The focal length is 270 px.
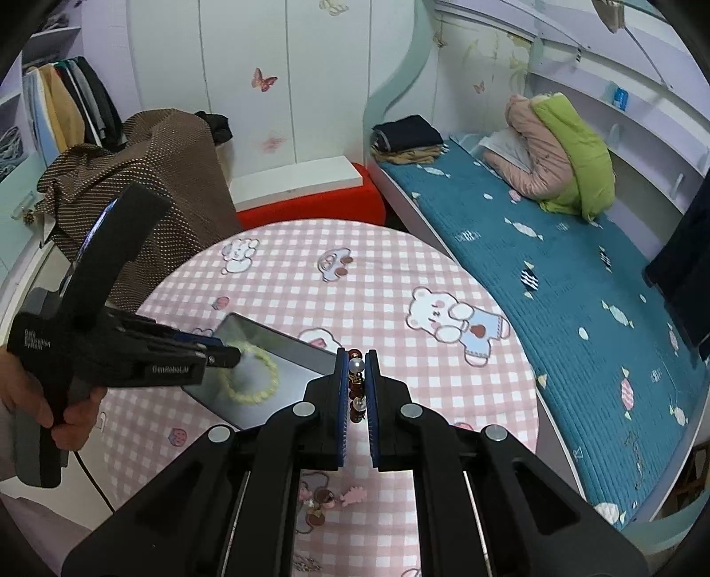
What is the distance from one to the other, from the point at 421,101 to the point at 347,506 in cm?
164.5

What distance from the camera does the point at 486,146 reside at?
1.152 m

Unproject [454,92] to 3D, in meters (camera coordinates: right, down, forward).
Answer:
(0.577, -1.129, 1.202)

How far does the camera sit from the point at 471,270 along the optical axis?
2.529 ft

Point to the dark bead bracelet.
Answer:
[355,393]

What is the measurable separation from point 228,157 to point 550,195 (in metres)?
1.564

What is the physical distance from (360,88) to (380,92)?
0.101 metres

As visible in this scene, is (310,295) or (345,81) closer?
(310,295)

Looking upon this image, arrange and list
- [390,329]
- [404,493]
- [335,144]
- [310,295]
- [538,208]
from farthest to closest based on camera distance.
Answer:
1. [335,144]
2. [538,208]
3. [310,295]
4. [390,329]
5. [404,493]

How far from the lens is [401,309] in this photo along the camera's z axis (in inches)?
13.15

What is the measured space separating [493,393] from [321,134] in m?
1.400

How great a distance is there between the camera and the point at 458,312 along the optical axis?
327 mm

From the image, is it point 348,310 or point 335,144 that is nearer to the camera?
point 348,310

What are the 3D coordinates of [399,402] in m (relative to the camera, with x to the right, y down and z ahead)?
(0.016, 0.039, 0.088)

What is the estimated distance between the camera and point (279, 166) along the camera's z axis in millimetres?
1323

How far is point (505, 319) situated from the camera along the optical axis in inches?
12.44

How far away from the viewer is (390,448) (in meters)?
0.068

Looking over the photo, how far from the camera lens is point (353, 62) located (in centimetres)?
99.6
